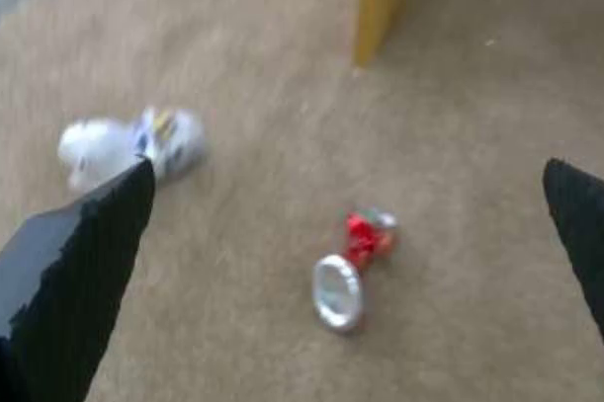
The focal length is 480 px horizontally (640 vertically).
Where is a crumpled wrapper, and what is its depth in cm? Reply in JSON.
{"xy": [125, 141], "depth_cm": 50.4}
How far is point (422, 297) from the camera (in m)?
0.46
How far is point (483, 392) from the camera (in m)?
0.41
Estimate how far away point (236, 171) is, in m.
0.56
